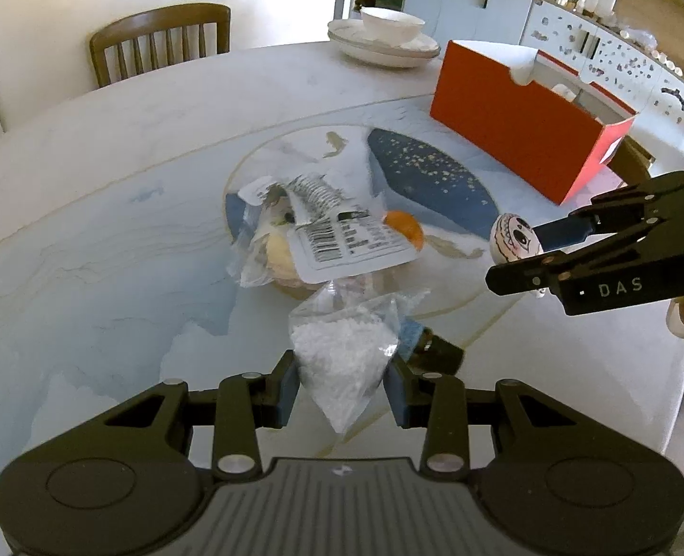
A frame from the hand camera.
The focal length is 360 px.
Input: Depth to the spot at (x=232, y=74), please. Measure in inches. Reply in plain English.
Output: The estimated depth of the spot at (x=232, y=74) from the camera is 17.6 in.
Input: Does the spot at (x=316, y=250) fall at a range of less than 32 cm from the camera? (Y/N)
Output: Y
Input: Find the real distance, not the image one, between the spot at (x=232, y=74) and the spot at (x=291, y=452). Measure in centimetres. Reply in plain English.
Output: The distance of the spot at (x=232, y=74) from the spot at (x=291, y=452) is about 49.7 cm.
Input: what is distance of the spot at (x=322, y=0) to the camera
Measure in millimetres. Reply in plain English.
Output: The spot at (x=322, y=0) lies at roughly 1069 mm from the camera.
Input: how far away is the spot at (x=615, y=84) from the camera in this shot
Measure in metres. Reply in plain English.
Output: Along the camera's viewing axis, the spot at (x=615, y=84) is 1.246 m out.
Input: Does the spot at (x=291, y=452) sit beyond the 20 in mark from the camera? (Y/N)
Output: N
